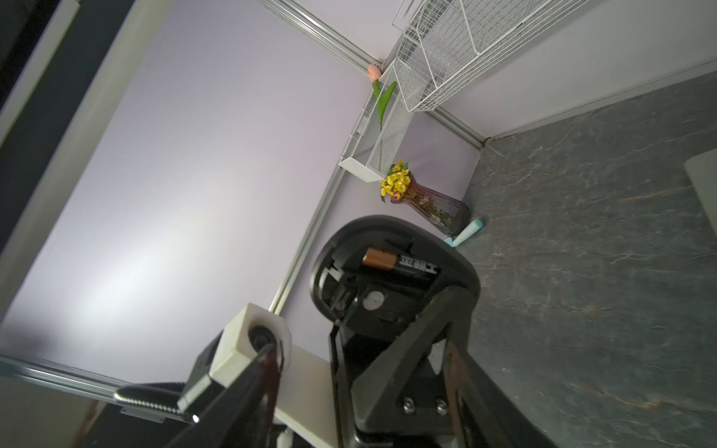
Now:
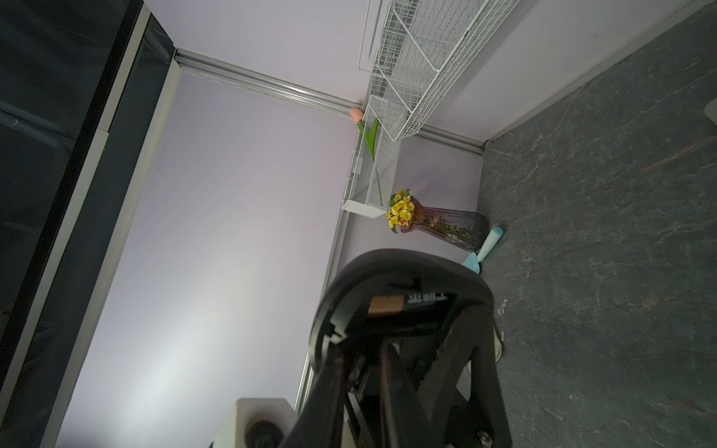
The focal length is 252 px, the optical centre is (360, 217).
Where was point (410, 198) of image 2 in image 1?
[408, 172]
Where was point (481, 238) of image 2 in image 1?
[461, 226]
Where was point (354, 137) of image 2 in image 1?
[366, 96]
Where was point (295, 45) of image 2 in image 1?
out of view
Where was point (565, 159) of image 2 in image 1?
[556, 174]
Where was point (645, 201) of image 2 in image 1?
[612, 227]
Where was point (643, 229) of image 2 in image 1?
[603, 249]
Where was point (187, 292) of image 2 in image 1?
[165, 206]
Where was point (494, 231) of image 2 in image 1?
[475, 222]
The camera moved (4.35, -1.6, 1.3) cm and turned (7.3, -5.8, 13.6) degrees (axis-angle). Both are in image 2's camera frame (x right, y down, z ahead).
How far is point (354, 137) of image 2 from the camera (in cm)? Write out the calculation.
Same point in image 1: (366, 96)
Lens distortion: small, but non-square pixels can throw off triangulation
Depth by eye ≈ 77.2 cm
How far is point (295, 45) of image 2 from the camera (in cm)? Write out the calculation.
Same point in image 1: out of view, so can't triangulate
Depth by eye ≈ 58.6 cm
